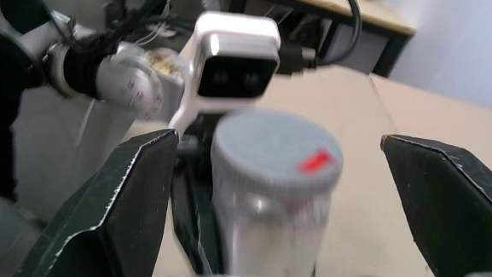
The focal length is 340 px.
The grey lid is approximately 4.6 cm in width.
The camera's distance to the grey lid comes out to 11.6 cm.
